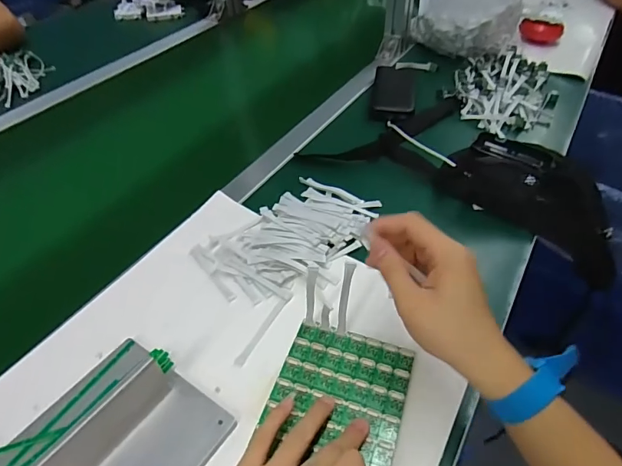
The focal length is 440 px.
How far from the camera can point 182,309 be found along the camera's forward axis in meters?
0.467

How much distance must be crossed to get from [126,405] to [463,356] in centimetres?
26.3

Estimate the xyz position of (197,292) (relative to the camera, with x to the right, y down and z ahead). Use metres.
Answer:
(-0.123, 0.065, 0.481)

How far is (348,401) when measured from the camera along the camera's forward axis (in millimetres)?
376

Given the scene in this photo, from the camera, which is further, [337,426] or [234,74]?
[234,74]

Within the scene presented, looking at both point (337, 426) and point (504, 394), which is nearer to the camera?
point (504, 394)

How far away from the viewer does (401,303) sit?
0.338 m

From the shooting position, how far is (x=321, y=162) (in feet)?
2.108

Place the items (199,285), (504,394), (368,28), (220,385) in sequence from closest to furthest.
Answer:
1. (504,394)
2. (220,385)
3. (199,285)
4. (368,28)

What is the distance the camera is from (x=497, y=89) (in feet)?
2.437

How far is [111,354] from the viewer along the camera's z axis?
0.419 metres

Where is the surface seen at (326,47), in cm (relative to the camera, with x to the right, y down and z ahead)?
(5.6, -67.3, 158.7)

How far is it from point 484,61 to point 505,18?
0.127m

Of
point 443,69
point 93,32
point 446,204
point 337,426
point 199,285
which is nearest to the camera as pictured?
point 337,426

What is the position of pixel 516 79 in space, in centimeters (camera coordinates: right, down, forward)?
(36.1, -27.0, 75.5)

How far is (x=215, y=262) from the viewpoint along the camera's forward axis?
50.5 centimetres

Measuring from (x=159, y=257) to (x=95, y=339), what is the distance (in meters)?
0.112

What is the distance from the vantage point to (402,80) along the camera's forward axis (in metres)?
0.787

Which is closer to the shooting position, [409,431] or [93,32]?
[409,431]

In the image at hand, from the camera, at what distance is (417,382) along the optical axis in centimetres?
40.2

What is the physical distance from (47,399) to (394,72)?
72.1 centimetres

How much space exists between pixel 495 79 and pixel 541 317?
417 millimetres

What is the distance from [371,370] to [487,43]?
75.7 cm
